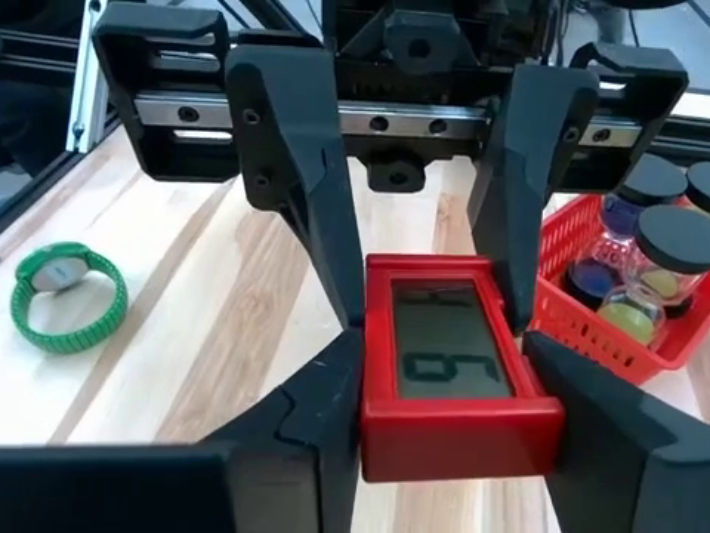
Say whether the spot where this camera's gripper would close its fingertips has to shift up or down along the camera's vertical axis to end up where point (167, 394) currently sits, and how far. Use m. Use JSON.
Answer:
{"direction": "down", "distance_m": 0.054}

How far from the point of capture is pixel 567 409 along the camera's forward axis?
0.077m

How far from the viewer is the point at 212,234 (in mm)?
384

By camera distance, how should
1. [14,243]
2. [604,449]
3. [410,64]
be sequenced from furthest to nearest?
[14,243], [410,64], [604,449]

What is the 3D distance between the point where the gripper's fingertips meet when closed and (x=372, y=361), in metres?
0.022

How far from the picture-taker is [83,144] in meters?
0.459

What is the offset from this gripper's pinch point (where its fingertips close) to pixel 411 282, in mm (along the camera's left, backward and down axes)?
(7, -13, -15)

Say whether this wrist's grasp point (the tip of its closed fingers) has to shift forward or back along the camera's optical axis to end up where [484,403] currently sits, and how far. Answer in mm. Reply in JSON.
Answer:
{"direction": "back", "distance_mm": 27}

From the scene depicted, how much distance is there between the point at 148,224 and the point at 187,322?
4.32 inches

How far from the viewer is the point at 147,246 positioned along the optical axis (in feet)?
1.228

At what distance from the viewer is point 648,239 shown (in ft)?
0.755

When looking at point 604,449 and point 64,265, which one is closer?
point 604,449

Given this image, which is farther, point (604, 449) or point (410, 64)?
point (410, 64)

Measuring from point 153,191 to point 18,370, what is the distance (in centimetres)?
17.6

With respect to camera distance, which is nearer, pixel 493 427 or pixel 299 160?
pixel 493 427

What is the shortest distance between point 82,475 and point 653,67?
17.3 cm

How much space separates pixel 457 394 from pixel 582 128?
0.106 meters

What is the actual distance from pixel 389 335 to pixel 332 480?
1.45 inches

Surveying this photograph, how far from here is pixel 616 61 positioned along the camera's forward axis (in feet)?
0.469

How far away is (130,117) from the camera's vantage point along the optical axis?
0.509 ft

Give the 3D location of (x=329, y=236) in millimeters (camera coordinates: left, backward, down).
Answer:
(6, -118, -7)

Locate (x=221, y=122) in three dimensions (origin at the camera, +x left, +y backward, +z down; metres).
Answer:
(0.042, -0.158, -0.046)

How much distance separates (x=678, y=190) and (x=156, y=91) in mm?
264

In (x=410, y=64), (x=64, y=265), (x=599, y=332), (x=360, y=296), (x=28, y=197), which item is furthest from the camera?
(x=28, y=197)

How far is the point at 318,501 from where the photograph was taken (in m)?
0.063

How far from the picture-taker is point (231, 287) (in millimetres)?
345

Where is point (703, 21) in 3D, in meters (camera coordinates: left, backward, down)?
(-2.599, -3.338, -1.832)
